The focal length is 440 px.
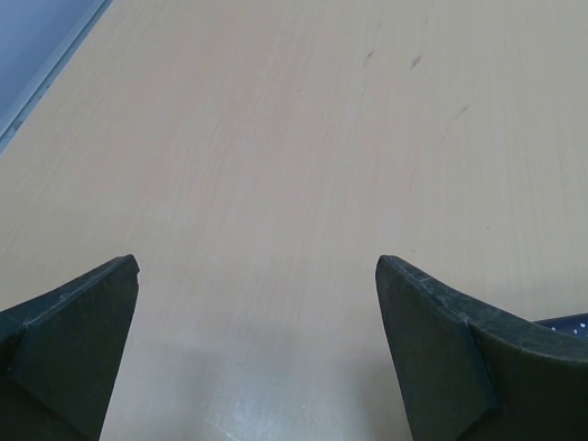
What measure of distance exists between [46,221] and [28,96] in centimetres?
13.8

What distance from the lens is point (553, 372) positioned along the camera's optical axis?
0.059 metres

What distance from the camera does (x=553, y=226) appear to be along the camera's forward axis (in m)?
0.250

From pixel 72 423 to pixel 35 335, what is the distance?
29 mm

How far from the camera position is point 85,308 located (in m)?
0.108

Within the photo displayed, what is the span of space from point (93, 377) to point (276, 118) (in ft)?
0.698

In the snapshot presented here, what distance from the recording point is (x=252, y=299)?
0.224m

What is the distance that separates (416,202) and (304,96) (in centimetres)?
10.8

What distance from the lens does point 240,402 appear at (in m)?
0.198

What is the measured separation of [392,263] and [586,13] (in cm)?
34.6

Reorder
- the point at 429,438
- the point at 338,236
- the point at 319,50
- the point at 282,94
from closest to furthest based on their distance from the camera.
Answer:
the point at 429,438, the point at 338,236, the point at 282,94, the point at 319,50

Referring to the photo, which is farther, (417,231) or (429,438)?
(417,231)

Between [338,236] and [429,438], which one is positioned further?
[338,236]

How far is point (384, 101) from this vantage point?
30.0 cm

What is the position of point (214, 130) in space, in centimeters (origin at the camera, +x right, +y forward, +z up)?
(-5.2, 28.4, 5.9)

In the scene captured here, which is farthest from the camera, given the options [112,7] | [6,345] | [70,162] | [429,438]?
[112,7]

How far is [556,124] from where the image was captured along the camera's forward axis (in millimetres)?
292

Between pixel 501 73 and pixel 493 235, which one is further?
pixel 501 73

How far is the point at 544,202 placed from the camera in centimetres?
25.9

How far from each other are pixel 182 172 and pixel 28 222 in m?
0.092

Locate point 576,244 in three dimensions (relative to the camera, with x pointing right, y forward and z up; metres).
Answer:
(0.154, 0.245, -0.013)

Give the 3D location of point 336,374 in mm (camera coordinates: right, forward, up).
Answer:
(20, 205, -72)

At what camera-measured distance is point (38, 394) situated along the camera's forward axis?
8.6cm
